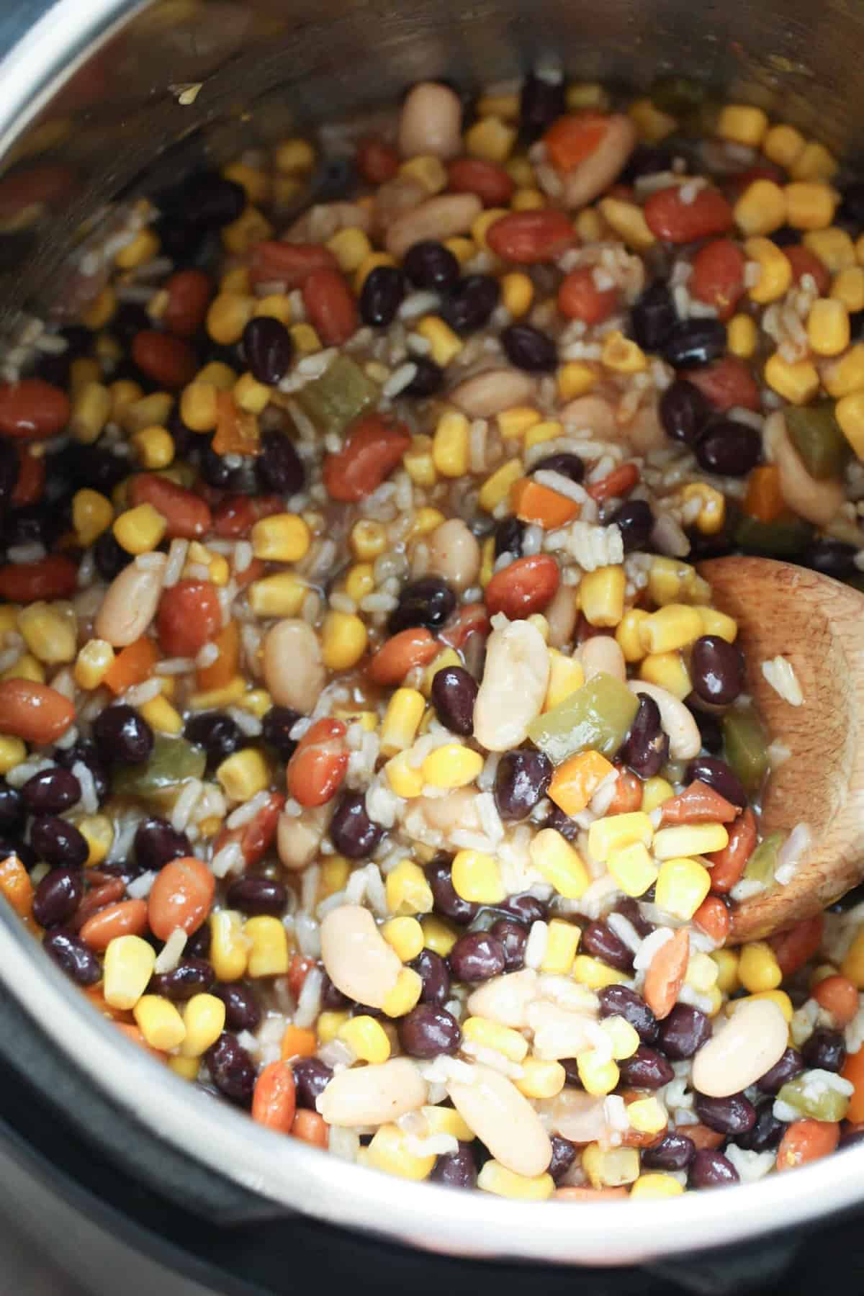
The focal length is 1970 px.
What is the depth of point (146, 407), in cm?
30.0
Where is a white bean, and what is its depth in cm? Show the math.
Pixel: (510, 686)
Edges: (495, 751), (526, 621)
Size in pixels = sqrt((526 - 495)**2 + (751 - 621)**2) = 134 px
Actual size ~ 1.9 cm
Depth = focal length * actual size / size in pixels = 1970 * 1.9 / 134 = 27.9 cm
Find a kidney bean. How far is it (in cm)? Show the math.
Pixel: (180, 897)
Edges: (158, 939), (199, 861)
Size in pixels = sqrt((199 - 158)**2 + (939 - 861)**2) = 88 px
Actual size ~ 1.2 cm
Depth = focal length * actual size / size in pixels = 1970 * 1.2 / 88 = 26.9 cm
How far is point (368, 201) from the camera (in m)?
0.31
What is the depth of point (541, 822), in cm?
28.6
